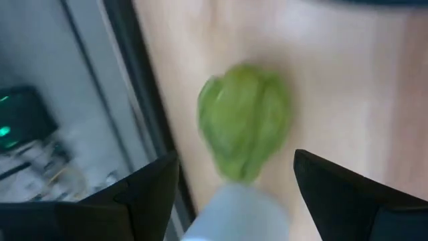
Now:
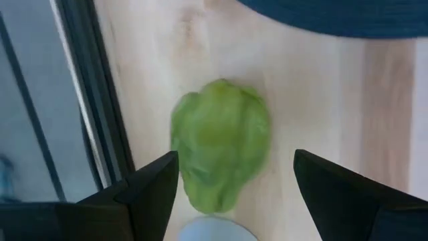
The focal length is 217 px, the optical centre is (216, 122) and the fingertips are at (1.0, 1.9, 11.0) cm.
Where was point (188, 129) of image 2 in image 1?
[210, 113]
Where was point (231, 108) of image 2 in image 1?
[248, 94]
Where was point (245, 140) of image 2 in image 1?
[262, 123]
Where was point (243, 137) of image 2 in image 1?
[260, 120]
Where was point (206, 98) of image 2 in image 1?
[227, 83]
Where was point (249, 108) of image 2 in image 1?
[266, 93]
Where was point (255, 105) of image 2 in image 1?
[271, 91]
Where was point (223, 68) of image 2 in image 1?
[249, 49]
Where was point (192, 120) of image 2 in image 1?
[214, 104]
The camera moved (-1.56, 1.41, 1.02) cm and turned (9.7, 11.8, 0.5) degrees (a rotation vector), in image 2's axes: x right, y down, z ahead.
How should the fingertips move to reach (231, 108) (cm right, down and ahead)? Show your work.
In image 1: (248, 94)
Lens distortion: small
With the camera's turn undone = (248, 94) rotated by (-9.7, -11.8, -0.5) degrees = (203, 131)
Shift in x = 203 - 231 = -28 px
Pixels from centre = 203 - 216 = -13 px
Depth = (focal length * move right - pixels from centre * move ahead) / shift = (217 * (-1.56) - (-13) * 1.02) / (-28) = (-338.52 - (-13.26)) / (-28) = -325.26 / (-28) = 11.6 cm
Right of the camera = (x - centre x) * depth / focal length = (231 - 216) * 11.6 / 217 = 0.8 cm
Down from the camera = (y - centre y) * depth / focal length = (108 - 122) * 11.6 / 217 = -0.7 cm
Offset = (right, down, depth) - fingertips = (0.8, -0.7, 11.6) - (1.0, 1.9, 11.0) = (-0.2, -2.6, 0.6) cm
Between the fingers? no
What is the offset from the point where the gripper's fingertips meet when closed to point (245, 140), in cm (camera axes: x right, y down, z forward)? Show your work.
In image 1: (262, 123)
Lens distortion: small
With the camera's turn undone = (262, 123) rotated by (-9.7, -11.8, -0.5) degrees = (217, 160)
Shift in x = 217 - 245 = -28 px
Pixels from centre = 217 - 216 = 1 px
Depth = (focal length * move right - pixels from centre * move ahead) / shift = (217 * (-1.56) - 1 * 1.02) / (-28) = (-338.52 - 1.02) / (-28) = -339.54 / (-28) = 12.1 cm
Right of the camera = (x - centre x) * depth / focal length = (245 - 216) * 12.1 / 217 = 1.6 cm
Down from the camera = (y - centre y) * depth / focal length = (140 - 122) * 12.1 / 217 = 1.0 cm
Offset = (right, down, depth) - fingertips = (1.6, 1.0, 12.1) - (1.0, 1.9, 11.0) = (0.6, -0.9, 1.1) cm
Between the fingers? maybe
